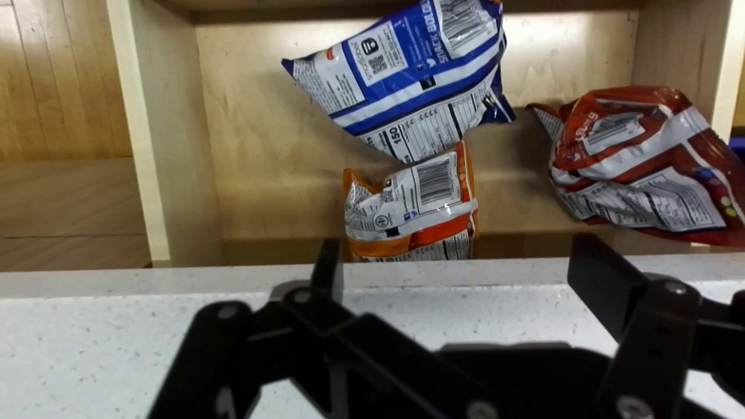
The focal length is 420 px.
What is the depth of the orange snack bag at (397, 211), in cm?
31.8
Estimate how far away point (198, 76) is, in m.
0.335
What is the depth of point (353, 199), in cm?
31.7
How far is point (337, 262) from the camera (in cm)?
13.8
